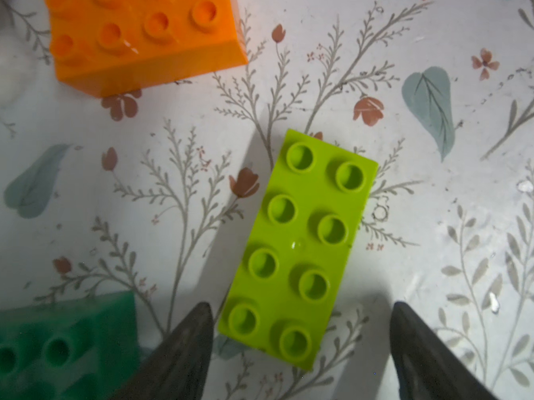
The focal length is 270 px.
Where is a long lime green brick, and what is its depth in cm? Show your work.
Pixel: (280, 301)
Opposite edges: (250, 232), (345, 266)
Span in the image = √((345 - 250)² + (266 - 232)²) = 101 px
True span ≈ 3.2 cm
Depth = focal length × true span / span in the image = 270 × 3.2 / 101 = 8.6 cm
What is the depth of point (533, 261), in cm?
9.5
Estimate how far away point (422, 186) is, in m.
0.098
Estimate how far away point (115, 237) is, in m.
0.101
